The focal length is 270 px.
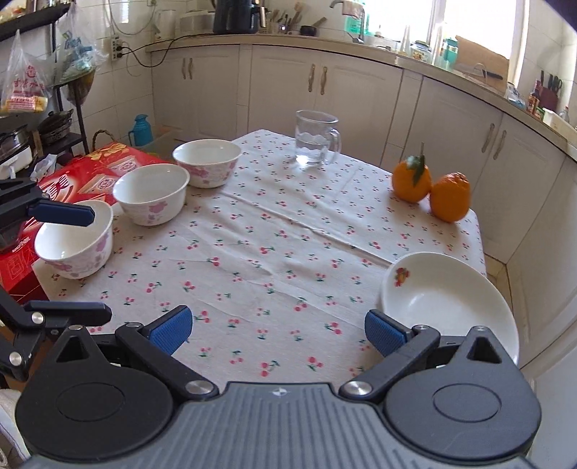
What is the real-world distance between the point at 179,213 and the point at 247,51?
1211mm

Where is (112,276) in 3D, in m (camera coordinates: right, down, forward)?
(-0.195, 0.033, 0.269)

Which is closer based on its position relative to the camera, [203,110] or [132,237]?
[132,237]

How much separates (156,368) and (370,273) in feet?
0.963

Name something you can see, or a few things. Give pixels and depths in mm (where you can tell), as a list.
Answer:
- red box (97, 173): 493 mm
- cherry-print tablecloth (271, 235): 349 mm
- glass mug (317, 141)

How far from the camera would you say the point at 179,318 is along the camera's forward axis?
115mm

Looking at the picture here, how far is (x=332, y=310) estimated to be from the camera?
0.271m

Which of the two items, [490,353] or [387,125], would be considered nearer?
[490,353]

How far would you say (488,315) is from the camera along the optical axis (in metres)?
0.244

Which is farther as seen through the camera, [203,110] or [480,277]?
[203,110]

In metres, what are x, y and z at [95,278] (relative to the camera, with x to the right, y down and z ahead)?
(-0.218, 0.036, 0.262)

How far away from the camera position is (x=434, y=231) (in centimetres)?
40.3

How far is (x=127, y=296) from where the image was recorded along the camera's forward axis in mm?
255

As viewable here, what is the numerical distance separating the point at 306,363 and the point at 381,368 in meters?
0.173

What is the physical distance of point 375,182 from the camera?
49.6cm

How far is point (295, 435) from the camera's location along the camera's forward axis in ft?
0.130

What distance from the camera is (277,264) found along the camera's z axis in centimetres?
31.1

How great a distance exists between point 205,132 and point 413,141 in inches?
48.51
